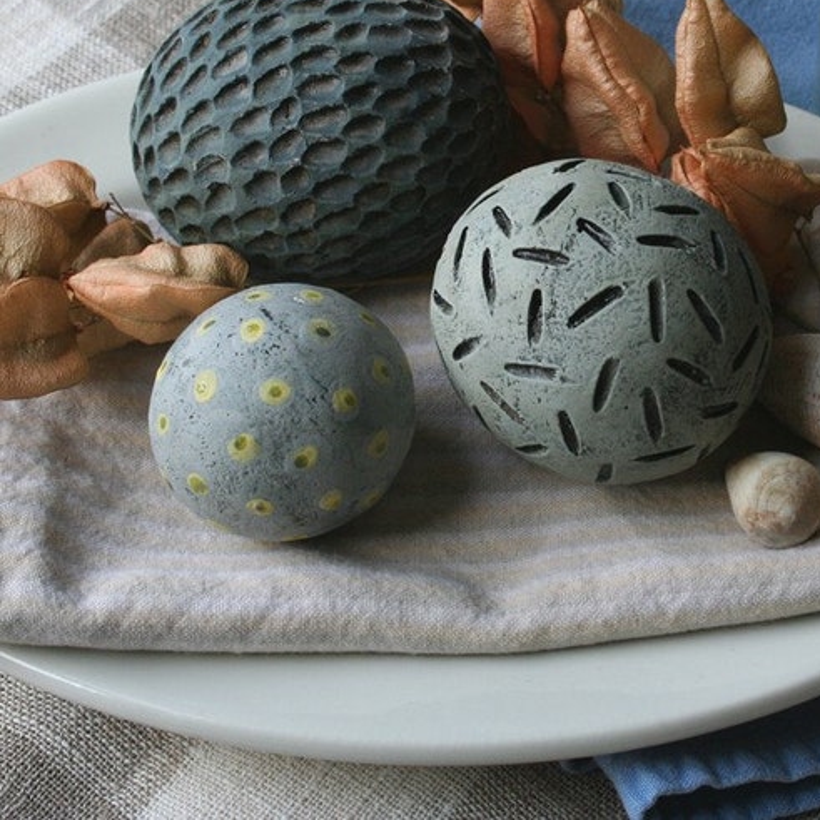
Give the depth of the cluster of dried pods at pixel <617, 67> relative to the camera. In centimeters, please.
59.1 cm
how long is the papery orange pod at pixel <159, 288> actually, not in the image
In centimeters, please.
4.1 cm
The papery orange pod at pixel <159, 288> — how wide is it in reality, in centimeters?
2.3 cm
Looking at the picture, what's the actual width of the light blue ball at pixel <283, 411>, in centimeters?
6.1 cm
